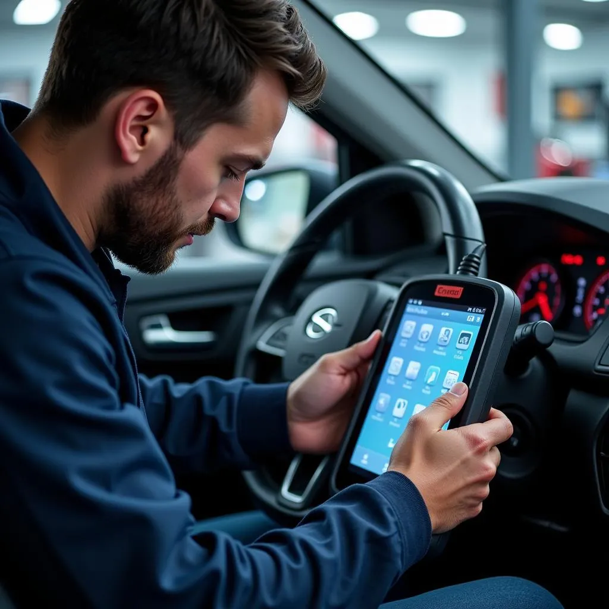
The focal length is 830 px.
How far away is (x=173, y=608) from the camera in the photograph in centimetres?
64

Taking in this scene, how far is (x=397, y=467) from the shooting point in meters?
0.79

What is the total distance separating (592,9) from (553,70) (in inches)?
90.5

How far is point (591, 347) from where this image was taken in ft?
3.33

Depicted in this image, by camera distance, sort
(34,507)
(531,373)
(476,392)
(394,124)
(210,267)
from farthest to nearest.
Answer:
(210,267) → (394,124) → (531,373) → (476,392) → (34,507)

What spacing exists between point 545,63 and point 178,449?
10910 mm

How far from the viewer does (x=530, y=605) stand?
0.87 metres

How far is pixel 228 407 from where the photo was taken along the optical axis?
1146 mm

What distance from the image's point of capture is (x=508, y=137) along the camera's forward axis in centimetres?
288

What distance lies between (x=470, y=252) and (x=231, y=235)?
3.53 feet

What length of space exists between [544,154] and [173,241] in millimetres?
7248

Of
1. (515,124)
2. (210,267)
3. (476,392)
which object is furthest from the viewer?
(515,124)

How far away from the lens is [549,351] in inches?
41.6

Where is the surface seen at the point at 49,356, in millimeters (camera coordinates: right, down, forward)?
(-197, 40, 638)

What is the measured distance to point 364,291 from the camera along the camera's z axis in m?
1.24

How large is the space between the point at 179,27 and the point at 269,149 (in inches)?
6.4

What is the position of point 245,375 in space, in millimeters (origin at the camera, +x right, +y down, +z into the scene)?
(-98, 118, 1369)

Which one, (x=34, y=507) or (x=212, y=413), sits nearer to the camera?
(x=34, y=507)

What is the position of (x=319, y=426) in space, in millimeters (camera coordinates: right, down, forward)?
(20, 163, 1108)

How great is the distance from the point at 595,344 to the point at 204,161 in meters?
0.53

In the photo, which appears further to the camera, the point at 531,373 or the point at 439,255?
the point at 439,255

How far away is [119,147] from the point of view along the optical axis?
0.76 metres
